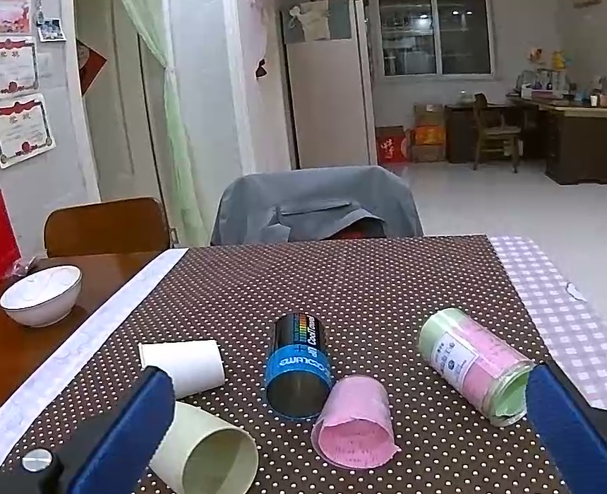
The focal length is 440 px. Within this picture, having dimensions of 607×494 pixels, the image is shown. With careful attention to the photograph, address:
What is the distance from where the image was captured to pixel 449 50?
15.160 ft

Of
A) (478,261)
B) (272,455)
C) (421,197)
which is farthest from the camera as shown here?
(421,197)

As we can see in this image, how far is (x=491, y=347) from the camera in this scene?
14.56 inches

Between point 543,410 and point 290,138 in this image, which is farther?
point 290,138

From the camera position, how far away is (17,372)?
0.526 m

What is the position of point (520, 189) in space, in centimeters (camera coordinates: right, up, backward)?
(189.2, 51.4, -347.2)

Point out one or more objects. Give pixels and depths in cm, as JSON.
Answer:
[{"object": "green-pink cup", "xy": [476, 370], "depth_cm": 36.0}, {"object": "black-and-blue cup", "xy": [296, 370], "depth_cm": 39.3}, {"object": "checked cloth", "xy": [579, 316], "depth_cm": 48.6}, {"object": "pink cup", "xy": [354, 425], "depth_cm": 34.4}]

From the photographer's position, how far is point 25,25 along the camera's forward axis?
1148mm

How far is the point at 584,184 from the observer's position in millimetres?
3429

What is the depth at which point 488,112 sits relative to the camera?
4.406m

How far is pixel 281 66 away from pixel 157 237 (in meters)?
3.110

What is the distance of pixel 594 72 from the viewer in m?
3.546

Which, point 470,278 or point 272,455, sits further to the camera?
point 470,278

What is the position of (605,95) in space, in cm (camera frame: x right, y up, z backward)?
(285.2, 147.8, -326.6)

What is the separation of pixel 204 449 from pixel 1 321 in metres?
0.596

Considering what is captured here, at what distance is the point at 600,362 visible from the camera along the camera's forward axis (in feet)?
1.301

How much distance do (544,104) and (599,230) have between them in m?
1.815

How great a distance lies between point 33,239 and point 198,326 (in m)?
1.039
